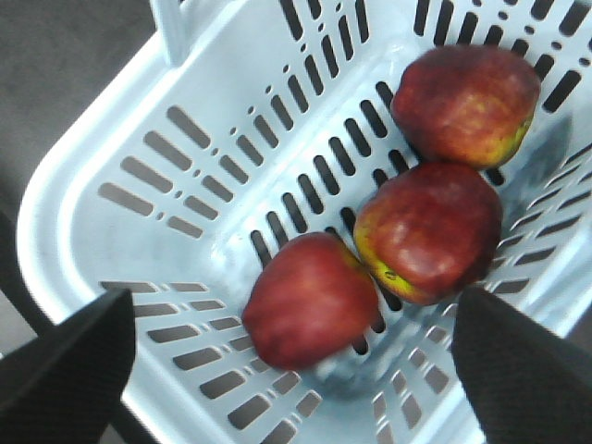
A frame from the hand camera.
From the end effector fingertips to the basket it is 180 mm.
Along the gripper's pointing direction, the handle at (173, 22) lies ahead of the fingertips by 103 mm.
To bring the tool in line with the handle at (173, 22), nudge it left.
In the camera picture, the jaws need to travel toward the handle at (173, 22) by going up.
